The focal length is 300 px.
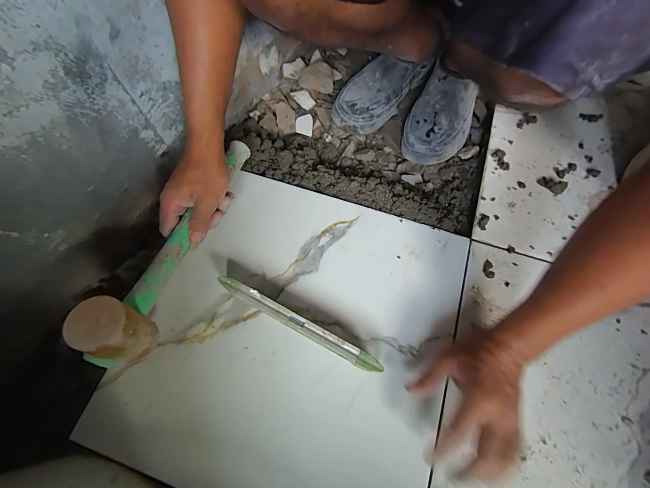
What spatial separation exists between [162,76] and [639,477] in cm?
72.9

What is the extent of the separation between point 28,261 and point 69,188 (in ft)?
0.320

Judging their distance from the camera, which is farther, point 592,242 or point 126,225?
point 126,225

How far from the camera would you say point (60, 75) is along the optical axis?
287 millimetres

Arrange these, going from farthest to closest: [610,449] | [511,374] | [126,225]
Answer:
[126,225] → [610,449] → [511,374]

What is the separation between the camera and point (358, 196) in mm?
462

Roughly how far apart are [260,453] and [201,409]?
0.280 feet

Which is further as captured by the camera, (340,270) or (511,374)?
(340,270)

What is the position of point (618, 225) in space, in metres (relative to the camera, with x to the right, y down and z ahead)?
(0.247, -0.016, 0.249)

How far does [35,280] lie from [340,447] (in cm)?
41.7

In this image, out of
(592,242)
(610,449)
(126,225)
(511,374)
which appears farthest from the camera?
(126,225)

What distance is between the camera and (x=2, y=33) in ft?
0.787

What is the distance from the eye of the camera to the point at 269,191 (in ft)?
1.518

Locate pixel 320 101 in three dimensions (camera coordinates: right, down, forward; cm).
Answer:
(-0.9, -27.7, 57.3)

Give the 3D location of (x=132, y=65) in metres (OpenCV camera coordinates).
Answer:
(-0.223, -0.206, 0.343)

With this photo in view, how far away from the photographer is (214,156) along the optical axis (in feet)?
1.144

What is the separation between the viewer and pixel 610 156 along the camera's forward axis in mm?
480

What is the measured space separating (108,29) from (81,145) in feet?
0.409

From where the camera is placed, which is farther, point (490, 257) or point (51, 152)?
point (490, 257)

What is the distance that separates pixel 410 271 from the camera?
1.349 ft

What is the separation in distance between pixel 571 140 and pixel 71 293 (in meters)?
0.803

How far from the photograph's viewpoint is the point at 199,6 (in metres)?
0.300

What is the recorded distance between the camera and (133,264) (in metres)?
0.439
